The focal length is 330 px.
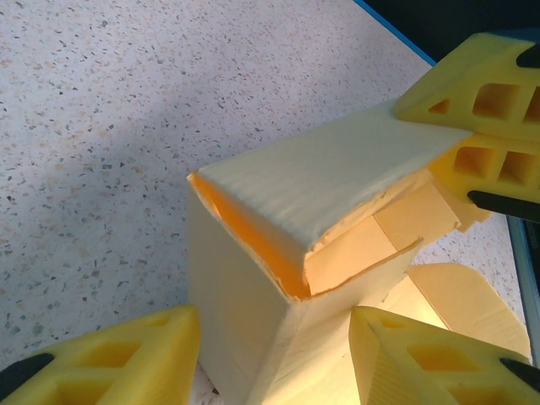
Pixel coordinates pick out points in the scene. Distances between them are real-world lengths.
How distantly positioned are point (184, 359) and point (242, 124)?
0.618 feet

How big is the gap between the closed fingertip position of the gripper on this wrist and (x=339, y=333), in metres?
0.031

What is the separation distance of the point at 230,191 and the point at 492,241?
352 mm

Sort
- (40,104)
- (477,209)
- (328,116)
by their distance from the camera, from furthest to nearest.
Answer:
(328,116), (40,104), (477,209)

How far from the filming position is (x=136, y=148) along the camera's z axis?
189mm

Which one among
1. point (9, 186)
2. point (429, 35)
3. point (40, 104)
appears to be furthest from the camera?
point (429, 35)

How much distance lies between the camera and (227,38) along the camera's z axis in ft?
0.950

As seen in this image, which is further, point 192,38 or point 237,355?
point 192,38

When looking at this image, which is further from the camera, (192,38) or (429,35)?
(429,35)

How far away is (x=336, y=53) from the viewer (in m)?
0.381

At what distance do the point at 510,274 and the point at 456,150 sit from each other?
0.283 m

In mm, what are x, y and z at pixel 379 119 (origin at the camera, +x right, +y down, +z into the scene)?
(37, -28, 112)

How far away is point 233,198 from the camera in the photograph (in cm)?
7.2

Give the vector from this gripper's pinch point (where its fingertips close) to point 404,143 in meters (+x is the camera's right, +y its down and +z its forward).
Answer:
(0.037, -0.051, 0.001)

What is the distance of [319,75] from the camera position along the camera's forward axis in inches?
13.18

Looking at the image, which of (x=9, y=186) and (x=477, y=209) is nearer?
(x=477, y=209)

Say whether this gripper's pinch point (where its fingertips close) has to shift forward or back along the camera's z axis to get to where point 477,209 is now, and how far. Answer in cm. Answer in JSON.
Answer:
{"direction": "forward", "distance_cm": 2.8}

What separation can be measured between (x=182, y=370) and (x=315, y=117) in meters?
0.252

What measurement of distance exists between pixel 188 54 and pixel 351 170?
0.220 m

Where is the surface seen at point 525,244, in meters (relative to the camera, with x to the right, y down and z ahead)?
(0.285, 0.047, 0.363)

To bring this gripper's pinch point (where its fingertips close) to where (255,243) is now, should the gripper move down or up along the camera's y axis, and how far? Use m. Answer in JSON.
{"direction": "up", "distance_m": 0.025}

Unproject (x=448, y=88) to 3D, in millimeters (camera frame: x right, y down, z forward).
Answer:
(55, -35, 100)

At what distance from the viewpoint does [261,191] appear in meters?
0.072

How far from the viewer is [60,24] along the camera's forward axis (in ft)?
0.683

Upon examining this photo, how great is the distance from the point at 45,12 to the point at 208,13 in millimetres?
135

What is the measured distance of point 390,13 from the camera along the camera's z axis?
1.826 feet

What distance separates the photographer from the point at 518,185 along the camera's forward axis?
0.102 meters
